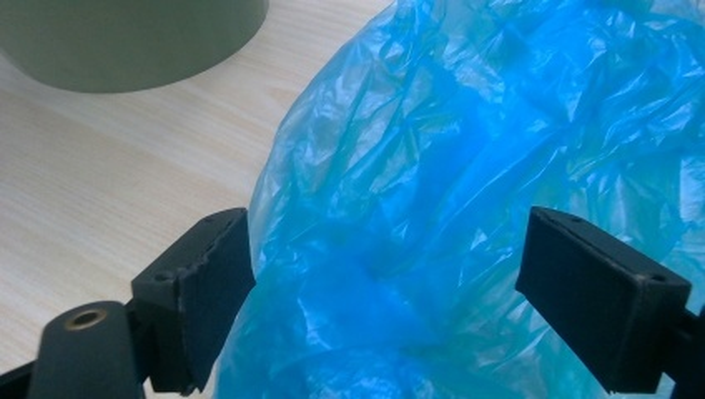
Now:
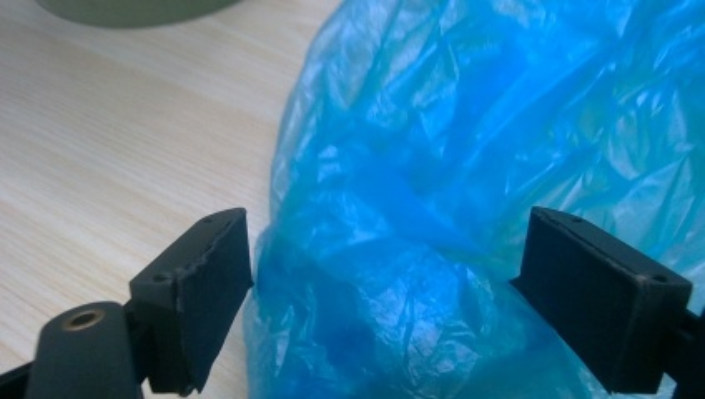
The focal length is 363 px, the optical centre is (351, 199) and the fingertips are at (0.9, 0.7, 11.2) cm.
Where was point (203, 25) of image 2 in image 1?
[179, 89]
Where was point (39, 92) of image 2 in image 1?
[12, 162]
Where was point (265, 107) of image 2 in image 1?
[237, 177]
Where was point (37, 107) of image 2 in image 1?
[10, 178]
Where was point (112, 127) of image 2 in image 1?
[84, 199]
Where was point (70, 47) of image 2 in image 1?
[47, 113]
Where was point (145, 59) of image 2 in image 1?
[121, 125]
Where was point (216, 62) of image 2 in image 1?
[190, 128]
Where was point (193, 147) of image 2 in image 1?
[166, 220]
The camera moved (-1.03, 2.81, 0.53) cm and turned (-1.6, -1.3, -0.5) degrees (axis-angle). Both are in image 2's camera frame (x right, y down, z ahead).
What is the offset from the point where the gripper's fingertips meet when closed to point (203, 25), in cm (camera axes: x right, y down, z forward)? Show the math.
Same point in image 1: (179, 89)
Lens distortion: small
Corrected for the turn = (179, 89) rotated by (1.6, 1.3, 0.5) degrees = (189, 78)
Shift in y = 78 - 25 = 53 px
Pixels from centre = 78 - 199 = -121 px
Depth = (focal length · move down - pixels from centre · move ahead) / shift = (363 · 2.81 - (-121) · 0.53) / 53 = (1020.03 - (-64.13)) / 53 = 1084.16 / 53 = 20.5 cm
Right of the camera = (x - centre x) · depth / focal length = (203 - 351) · 20.5 / 363 = -8.4 cm
Down from the camera = (y - centre y) · depth / focal length = (25 - 199) · 20.5 / 363 = -9.8 cm
From the fingertips = (right, down, depth) - fingertips = (-8.4, -9.8, 20.5) - (0.9, 0.7, 11.2) = (-9.3, -10.5, 9.3) cm
Between the fingers? no
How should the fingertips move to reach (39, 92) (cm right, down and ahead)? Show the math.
Same point in image 1: (12, 162)
Lens distortion: small
Corrected for the turn = (12, 162) rotated by (1.6, 1.3, 0.5) degrees = (26, 150)
Shift in y = 150 - 92 = 58 px
Pixels from centre = 150 - 199 = -49 px
Depth = (focal length · move down - pixels from centre · move ahead) / shift = (363 · 2.81 - (-49) · 0.53) / 58 = (1020.03 - (-25.97)) / 58 = 1046 / 58 = 18.0 cm
Right of the camera ≈ -15.7 cm
Down from the camera ≈ -5.4 cm
From the fingertips = (right, down, depth) - fingertips = (-15.7, -5.4, 18.0) - (0.9, 0.7, 11.2) = (-16.6, -6.1, 6.8) cm
Between the fingers? no
